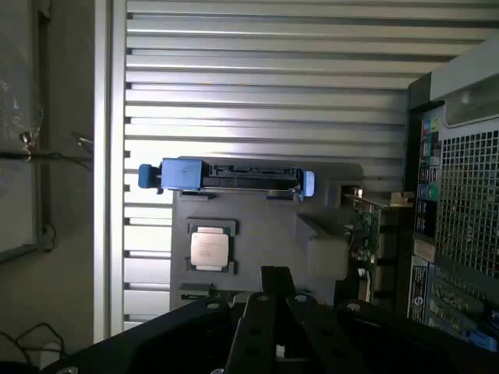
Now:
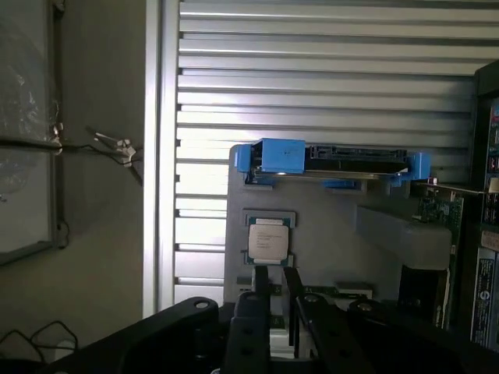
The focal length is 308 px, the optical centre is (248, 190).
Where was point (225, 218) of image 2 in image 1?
[171, 226]
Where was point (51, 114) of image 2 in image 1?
[36, 119]
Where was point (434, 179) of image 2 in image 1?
[359, 191]
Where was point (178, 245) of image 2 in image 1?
[128, 251]
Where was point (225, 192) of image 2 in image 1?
[171, 201]
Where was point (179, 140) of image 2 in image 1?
[128, 152]
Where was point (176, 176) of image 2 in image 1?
[125, 186]
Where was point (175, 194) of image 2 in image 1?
[123, 203]
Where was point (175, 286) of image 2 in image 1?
[124, 291]
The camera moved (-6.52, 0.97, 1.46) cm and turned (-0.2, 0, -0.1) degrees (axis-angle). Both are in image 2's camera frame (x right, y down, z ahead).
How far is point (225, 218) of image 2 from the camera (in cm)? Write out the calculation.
Same point in image 1: (171, 226)
Lens distortion: small
Without the rotation = (171, 226) rotated by (0.2, 0, 0.1) degrees = (171, 225)
Shift in x = 171 − 225 = -54 px
Pixels from centre = 171 − 248 = -77 px
Depth = (focal length × move right − pixels from centre × move ahead) / shift = (308 × (-6.52) − (-77) × 1.46) / (-54) = (-2008.16 − (-112.42)) / (-54) = -1895.74 / (-54) = 35.1 cm
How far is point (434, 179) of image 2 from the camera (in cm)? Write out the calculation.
Same point in image 1: (359, 191)
Lens distortion: small
Without the rotation = (359, 191) rotated by (0.2, 0, 0.1) degrees = (359, 190)
Shift in x = 359 − 434 = -75 px
Pixels from centre = 359 − 248 = 111 px
Depth = (focal length × move right − pixels from centre × move ahead) / shift = (308 × (-6.52) − 111 × 1.46) / (-75) = (-2008.16 − 162.06) / (-75) = -2170.22 / (-75) = 28.9 cm
